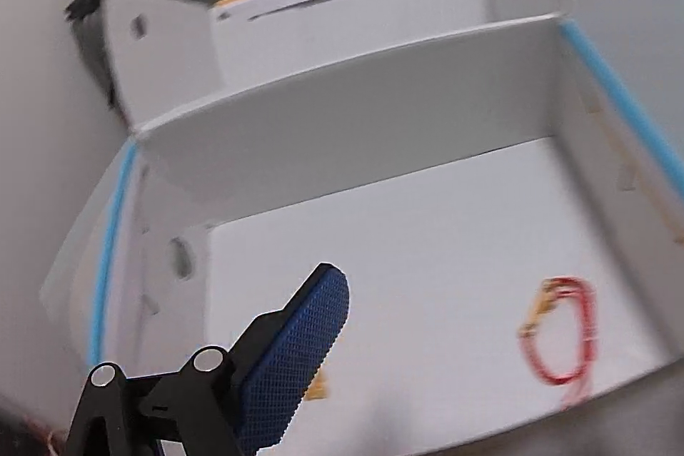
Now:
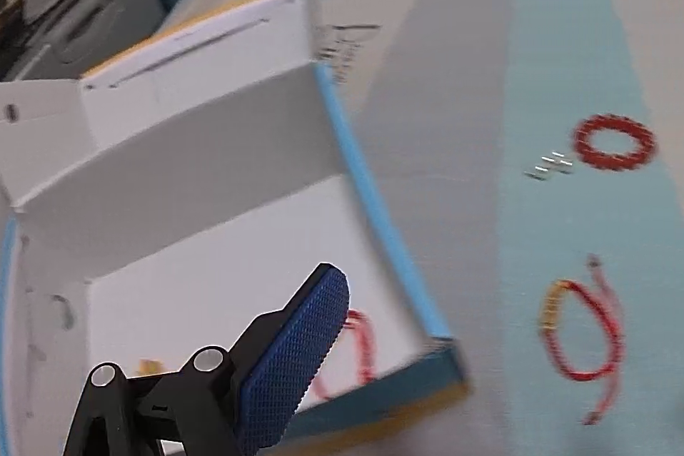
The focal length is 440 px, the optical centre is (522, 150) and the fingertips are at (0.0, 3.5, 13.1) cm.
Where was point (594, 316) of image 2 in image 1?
out of view
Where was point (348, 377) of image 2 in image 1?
[568, 348]
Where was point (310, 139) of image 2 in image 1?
[522, 98]
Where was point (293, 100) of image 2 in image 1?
[518, 55]
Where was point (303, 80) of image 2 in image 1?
[544, 35]
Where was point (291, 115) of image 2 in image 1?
[508, 70]
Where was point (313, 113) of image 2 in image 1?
[541, 71]
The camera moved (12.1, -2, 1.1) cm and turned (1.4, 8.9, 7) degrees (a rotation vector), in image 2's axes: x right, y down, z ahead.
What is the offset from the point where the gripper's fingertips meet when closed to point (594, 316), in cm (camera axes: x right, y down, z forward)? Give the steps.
Match in image 1: out of view, so can't triangulate
Depth: about 28.6 cm
Right of the camera: about 5.0 cm
Down from the camera: about 11.5 cm
From the fingertips = (right, down, depth) - fingertips = (5.0, 11.5, 28.6) - (0.0, 3.5, 13.1) = (5.0, 8.0, 15.5) cm
Between the fingers? no
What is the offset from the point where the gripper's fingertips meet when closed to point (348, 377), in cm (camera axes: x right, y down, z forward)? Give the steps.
Match in image 1: (568, 348)
Lens distortion: too large to triangulate
Depth: about 24.9 cm
Right of the camera: about -11.6 cm
Down from the camera: about 15.1 cm
From the fingertips = (right, down, depth) - fingertips = (-11.6, 15.1, 24.9) - (0.0, 3.5, 13.1) = (-11.6, 11.6, 11.8) cm
Between the fingers? no
